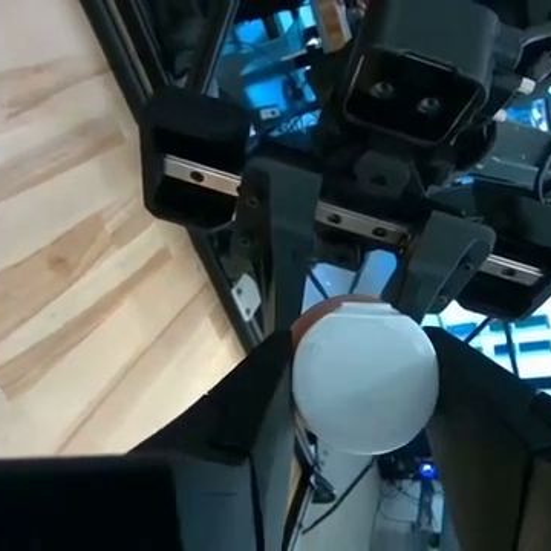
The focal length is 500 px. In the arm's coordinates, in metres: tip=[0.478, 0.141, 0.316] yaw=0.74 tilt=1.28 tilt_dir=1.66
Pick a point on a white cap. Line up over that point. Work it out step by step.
White cap: pixel (365, 365)
Spot straight below the gripper: left of the picture
Error right in the picture ≈ -0.017 m, after correcting for the viewing angle (in raw pixels, the point is right of the landing spot)
Error up in the picture ≈ -0.008 m
Picture right, in the arm's axes = (cos(yaw), sin(yaw)) = (cos(0.74), sin(0.74)) = (0.738, 0.674)
Picture up, in the arm's axes = (-sin(yaw), cos(yaw)) = (-0.674, 0.738)
Move = error right × picture right + error up × picture up = -0.017 × (0.738, 0.674) + (-0.008) × (-0.674, 0.738) = (-0.007, -0.017) m
Goal = tip + move = (0.478, 0.141) + (-0.007, -0.017) = (0.471, 0.124) m
Length of the move = √((-0.007)² + (-0.017)²) = 0.018 m
Lined up already (within 0.02 m)? 0.018 < 0.02, so yes
